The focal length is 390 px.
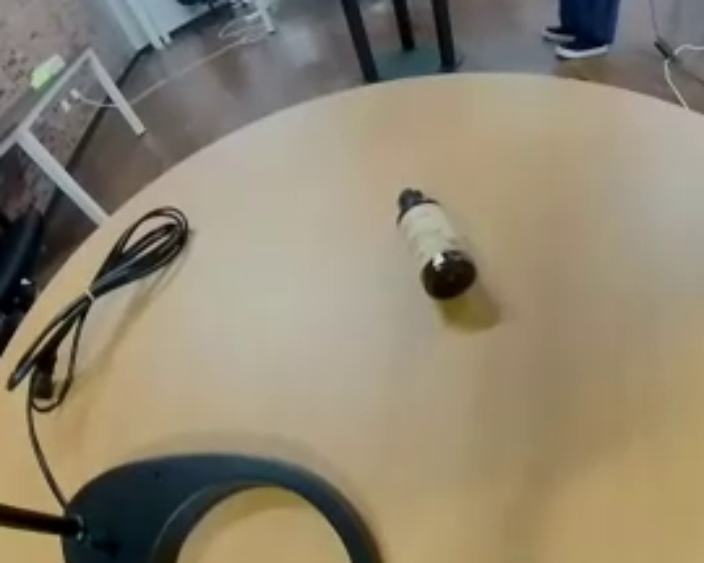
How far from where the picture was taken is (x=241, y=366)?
254 millimetres

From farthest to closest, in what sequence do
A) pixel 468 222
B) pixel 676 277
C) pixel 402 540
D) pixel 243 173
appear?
pixel 243 173
pixel 468 222
pixel 676 277
pixel 402 540

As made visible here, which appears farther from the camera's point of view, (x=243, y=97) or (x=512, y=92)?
(x=243, y=97)

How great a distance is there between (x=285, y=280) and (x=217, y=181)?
0.567 ft

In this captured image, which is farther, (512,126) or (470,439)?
(512,126)

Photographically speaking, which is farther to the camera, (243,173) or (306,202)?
(243,173)

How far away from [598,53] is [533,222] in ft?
7.91

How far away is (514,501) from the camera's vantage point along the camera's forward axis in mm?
146

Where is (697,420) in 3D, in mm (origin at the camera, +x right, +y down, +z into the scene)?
(162, 59, 131)

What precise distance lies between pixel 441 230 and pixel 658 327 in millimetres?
132

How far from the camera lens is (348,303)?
25.1cm

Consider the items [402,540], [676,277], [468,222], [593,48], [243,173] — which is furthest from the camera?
[593,48]

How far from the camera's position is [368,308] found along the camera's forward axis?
0.795 feet

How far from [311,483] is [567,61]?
2.46 meters

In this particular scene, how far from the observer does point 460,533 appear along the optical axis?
0.482ft

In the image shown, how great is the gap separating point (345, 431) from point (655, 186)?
26.1 cm

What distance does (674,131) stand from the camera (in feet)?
0.85

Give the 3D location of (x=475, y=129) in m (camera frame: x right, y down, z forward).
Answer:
(0.093, -0.129, 0.321)

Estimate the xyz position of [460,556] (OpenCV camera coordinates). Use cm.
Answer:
(4.0, 11.9, 14.1)

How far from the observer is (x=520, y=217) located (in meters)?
0.25

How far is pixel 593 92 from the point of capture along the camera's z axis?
0.32 metres

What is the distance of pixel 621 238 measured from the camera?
0.21 m

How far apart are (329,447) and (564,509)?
123 millimetres
